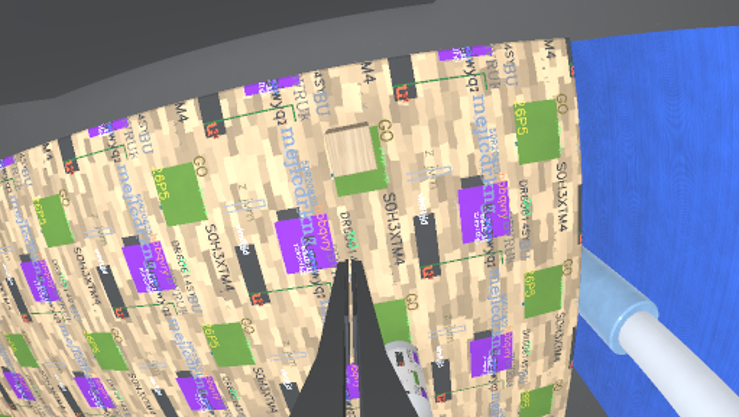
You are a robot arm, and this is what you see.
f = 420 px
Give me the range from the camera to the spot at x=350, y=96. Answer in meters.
0.402

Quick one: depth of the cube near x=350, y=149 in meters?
0.376

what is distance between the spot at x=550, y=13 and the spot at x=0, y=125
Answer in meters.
1.813

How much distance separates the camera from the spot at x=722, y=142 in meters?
0.438

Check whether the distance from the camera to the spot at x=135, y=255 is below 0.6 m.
Yep.

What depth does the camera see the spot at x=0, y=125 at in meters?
1.011

